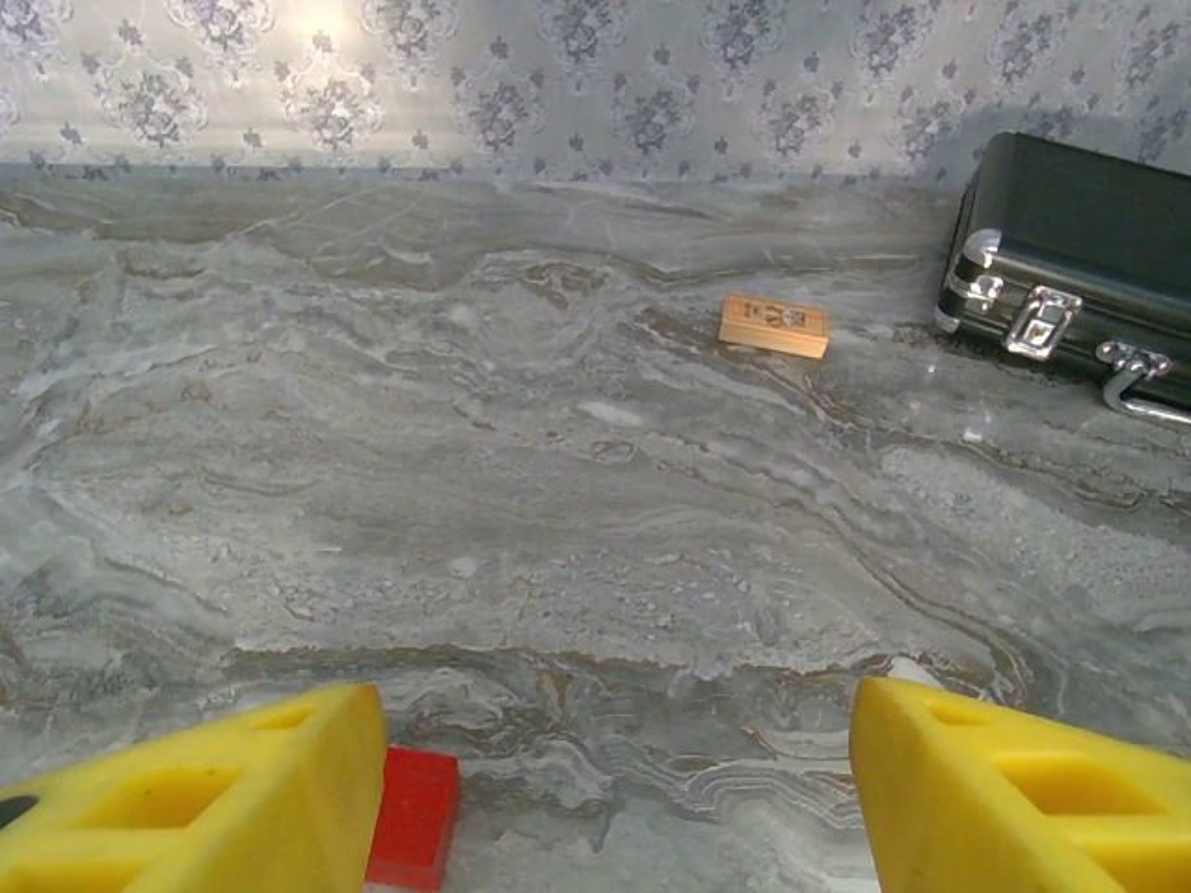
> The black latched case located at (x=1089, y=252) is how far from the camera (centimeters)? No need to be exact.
39 centimeters
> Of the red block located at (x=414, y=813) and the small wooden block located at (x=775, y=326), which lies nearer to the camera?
the red block
